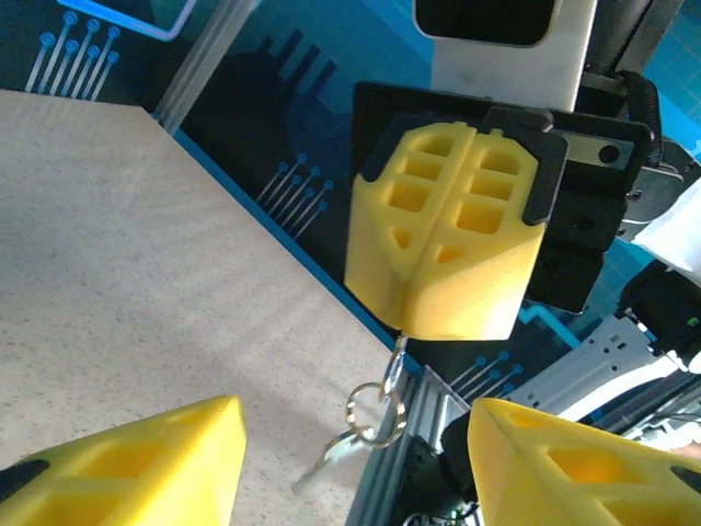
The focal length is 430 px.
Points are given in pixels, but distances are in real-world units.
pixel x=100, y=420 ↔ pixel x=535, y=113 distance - 39.6 cm
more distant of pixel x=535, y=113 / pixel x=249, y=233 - pixel x=249, y=233
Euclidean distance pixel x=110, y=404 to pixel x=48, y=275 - 15.3 cm
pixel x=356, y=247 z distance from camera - 11.4 cm
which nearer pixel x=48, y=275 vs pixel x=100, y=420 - pixel x=100, y=420
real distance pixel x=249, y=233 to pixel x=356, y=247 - 66.4 cm
